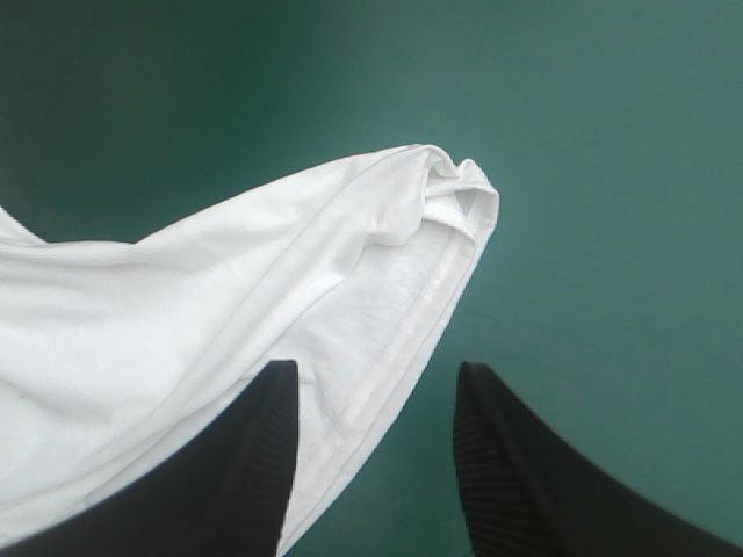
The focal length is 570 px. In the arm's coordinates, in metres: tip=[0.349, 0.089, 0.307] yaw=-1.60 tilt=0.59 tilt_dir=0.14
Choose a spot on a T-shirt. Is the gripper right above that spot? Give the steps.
T-shirt: pixel (233, 291)
Spot straight below the gripper: (411, 390)
Offset right in the image ≈ -0.109 m
Offset up in the image ≈ 0.056 m
Image right, in the arm's axes = (cos(yaw), sin(yaw)) = (cos(-1.60), sin(-1.60)) = (-0.029, -1.000)
Image up, in the arm's axes = (-sin(yaw), cos(yaw)) = (1.000, -0.029)
Move = offset right × image right + offset up × image up = -0.109 × (-0.029, -1.000) + 0.056 × (1.000, -0.029) = (0.059, 0.107) m
Goal = tip + move = (0.349, 0.089) + (0.059, 0.107) = (0.408, 0.196) m
Length of the move = √(0.059² + 0.107²) = 0.122 m
Lined up (within 0.02 m)? 0.122 ≥ 0.02, so no
